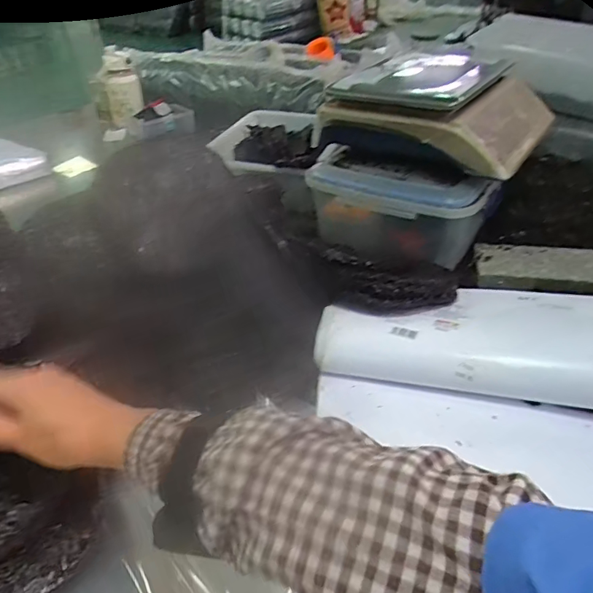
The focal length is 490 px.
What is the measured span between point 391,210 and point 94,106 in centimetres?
121.1

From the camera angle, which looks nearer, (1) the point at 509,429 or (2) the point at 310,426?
(2) the point at 310,426

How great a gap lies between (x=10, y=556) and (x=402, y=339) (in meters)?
0.467

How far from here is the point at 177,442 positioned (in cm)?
32.5

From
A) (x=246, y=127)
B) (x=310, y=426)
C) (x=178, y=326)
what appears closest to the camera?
(x=310, y=426)

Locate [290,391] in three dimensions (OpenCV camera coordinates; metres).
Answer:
(-0.008, 0.123, 0.636)

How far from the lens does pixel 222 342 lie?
65.2 cm

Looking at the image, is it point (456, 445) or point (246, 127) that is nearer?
point (456, 445)

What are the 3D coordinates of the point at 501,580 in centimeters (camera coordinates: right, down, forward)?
(8.7, 12.0, 20.8)

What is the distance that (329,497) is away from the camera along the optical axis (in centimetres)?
26.9

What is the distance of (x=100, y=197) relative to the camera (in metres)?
0.671

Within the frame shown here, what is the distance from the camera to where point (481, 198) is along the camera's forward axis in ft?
2.539

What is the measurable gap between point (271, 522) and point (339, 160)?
2.422 ft

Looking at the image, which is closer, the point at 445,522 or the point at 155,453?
the point at 445,522

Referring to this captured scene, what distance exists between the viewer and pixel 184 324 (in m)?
0.657

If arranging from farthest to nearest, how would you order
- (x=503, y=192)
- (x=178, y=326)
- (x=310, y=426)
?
(x=503, y=192) > (x=178, y=326) > (x=310, y=426)

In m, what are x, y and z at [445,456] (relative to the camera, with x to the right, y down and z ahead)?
(0.088, 0.094, 0.290)

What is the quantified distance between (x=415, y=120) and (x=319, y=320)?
1.233 ft

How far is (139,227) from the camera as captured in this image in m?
0.673

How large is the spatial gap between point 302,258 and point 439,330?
0.206m

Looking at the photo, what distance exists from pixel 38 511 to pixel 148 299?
293 millimetres

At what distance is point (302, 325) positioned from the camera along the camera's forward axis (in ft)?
2.146

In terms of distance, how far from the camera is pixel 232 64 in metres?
1.440
